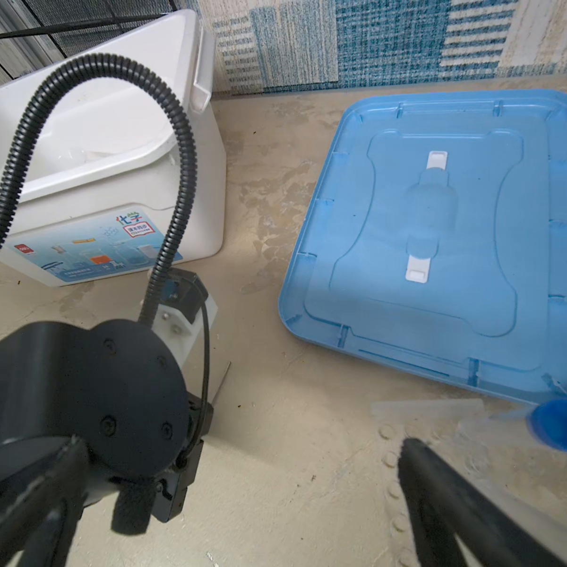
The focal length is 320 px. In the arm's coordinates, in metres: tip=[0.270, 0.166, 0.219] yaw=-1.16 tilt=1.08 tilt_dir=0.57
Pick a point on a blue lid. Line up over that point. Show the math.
Blue lid: pixel (439, 280)
Spot straight below the gripper: (318, 490)
Offset right in the picture ≈ 0.137 m
Offset up in the picture ≈ 0.155 m
Picture right, in the arm's axes = (cos(yaw), sin(yaw)) = (cos(-1.16), sin(-1.16)) = (0.399, -0.917)
Picture up, in the arm's axes = (-sin(yaw), cos(yaw)) = (0.917, 0.399)
Move = offset right · picture right + offset up · picture up = 0.137 · (0.399, -0.917) + 0.155 · (0.917, 0.399) = (0.197, -0.064) m
Goal = tip + move = (0.270, 0.166) + (0.197, -0.064) = (0.467, 0.102) m
Distance to move = √(0.197² + (-0.064)²) = 0.207 m
Lined up before moving (within 0.02 m)? 0.207 ≥ 0.02, so no
